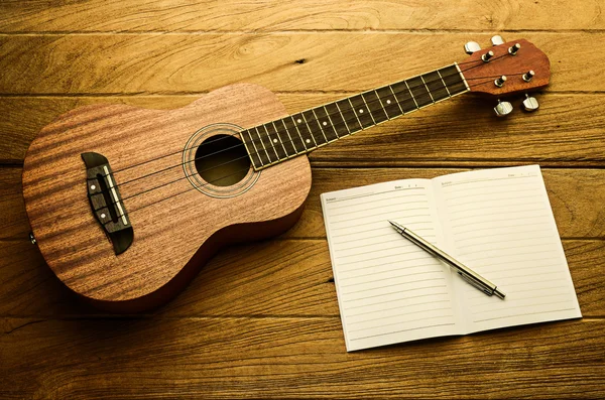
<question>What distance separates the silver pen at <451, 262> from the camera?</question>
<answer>Depth: 850 mm.</answer>
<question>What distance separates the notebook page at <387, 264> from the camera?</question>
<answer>Depth: 857 mm.</answer>
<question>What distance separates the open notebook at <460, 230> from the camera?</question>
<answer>Depth: 869 mm.</answer>
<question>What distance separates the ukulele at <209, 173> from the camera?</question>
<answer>Depth: 842 mm.</answer>
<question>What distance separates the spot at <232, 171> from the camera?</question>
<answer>Depth: 845 mm.</answer>
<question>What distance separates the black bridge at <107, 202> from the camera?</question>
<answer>Depth: 786 mm.</answer>
